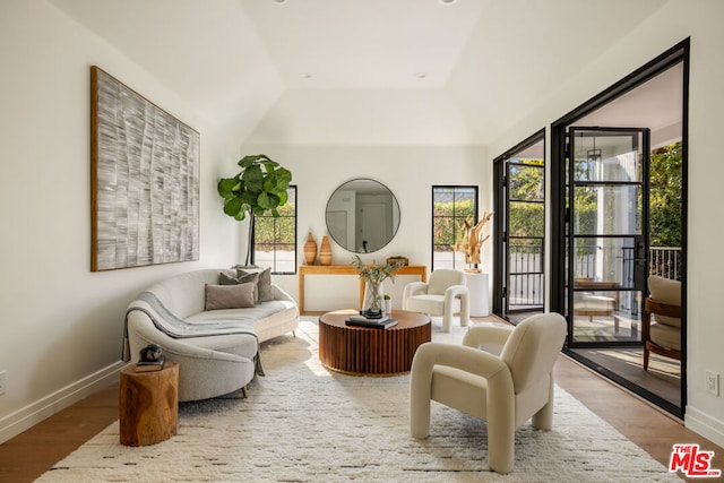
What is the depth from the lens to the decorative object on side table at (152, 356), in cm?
249.2
